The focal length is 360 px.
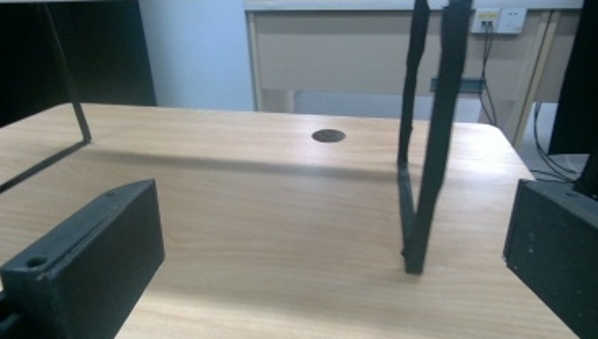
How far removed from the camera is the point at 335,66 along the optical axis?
5.205ft

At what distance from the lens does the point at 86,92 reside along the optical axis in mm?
1528

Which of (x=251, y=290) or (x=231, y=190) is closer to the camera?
(x=251, y=290)

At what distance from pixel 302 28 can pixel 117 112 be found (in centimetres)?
112.0

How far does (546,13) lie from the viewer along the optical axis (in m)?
1.313

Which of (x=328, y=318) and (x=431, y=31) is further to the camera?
(x=431, y=31)

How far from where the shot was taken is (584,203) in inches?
3.00

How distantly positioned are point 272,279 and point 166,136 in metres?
0.330

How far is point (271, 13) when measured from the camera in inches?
61.20

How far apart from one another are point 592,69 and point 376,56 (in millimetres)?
751

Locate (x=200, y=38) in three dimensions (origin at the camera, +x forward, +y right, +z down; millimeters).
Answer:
(1673, -464, -619)

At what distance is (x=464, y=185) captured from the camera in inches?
14.96

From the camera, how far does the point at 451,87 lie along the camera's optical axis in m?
0.196

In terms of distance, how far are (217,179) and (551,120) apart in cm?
160.8

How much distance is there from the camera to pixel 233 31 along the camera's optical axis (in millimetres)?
1629

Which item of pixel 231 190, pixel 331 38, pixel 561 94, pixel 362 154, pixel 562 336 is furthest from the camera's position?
pixel 331 38

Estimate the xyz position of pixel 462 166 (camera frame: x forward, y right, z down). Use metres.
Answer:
(0.420, 0.194, -0.004)

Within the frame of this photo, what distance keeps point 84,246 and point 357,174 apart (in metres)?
0.358

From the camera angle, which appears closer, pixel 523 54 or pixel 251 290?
pixel 251 290

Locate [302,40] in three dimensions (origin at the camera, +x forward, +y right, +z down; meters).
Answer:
(1.573, 0.014, -0.574)

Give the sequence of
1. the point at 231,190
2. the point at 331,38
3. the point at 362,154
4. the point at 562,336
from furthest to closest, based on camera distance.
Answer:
1. the point at 331,38
2. the point at 362,154
3. the point at 231,190
4. the point at 562,336

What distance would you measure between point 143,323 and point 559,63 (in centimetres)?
169.9

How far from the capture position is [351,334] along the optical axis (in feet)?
0.728
